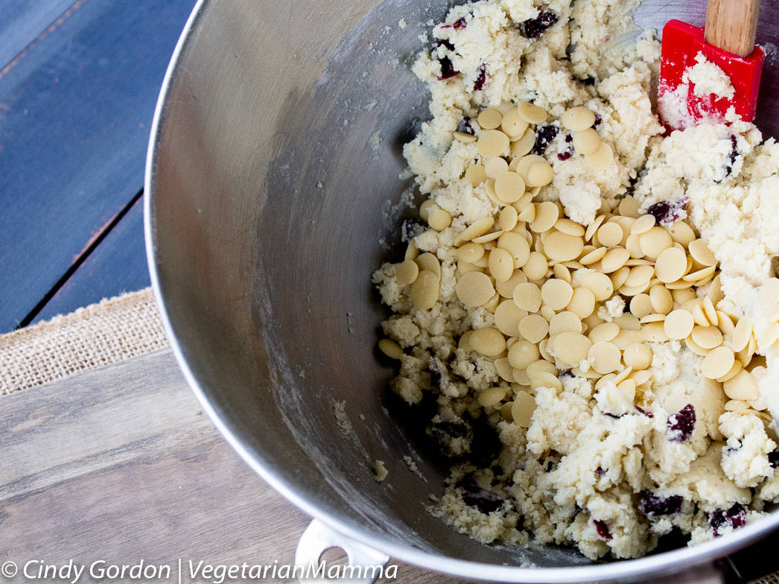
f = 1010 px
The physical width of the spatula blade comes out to 1.4 inches.
